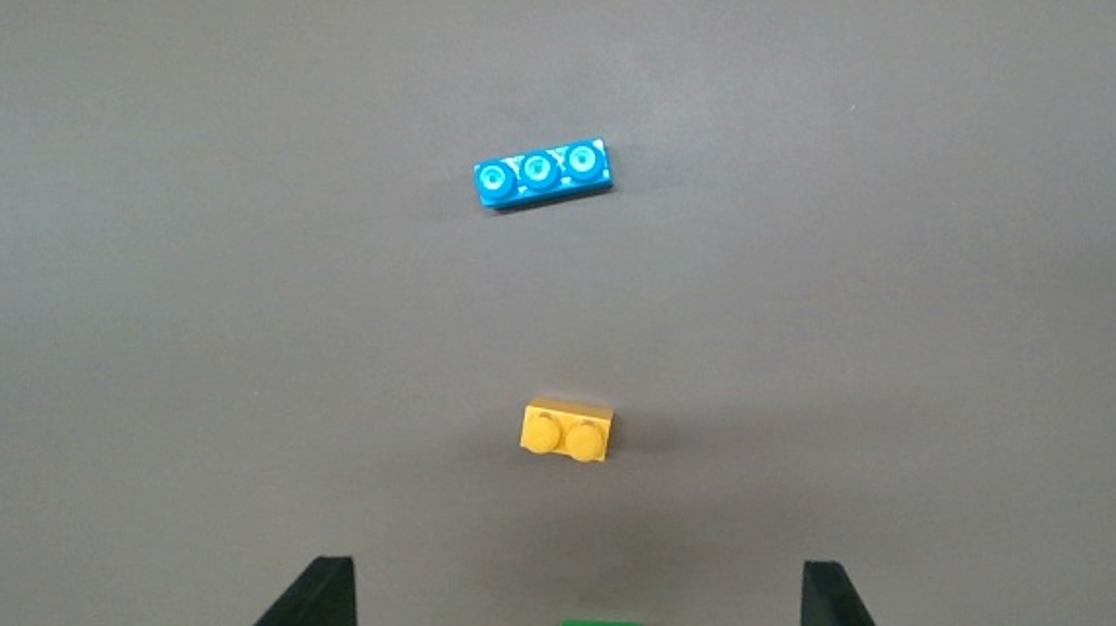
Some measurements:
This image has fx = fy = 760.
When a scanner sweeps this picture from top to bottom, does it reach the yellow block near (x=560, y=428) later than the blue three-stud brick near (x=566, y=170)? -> Yes
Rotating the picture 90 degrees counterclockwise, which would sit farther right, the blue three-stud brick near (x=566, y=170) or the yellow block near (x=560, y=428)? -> The yellow block
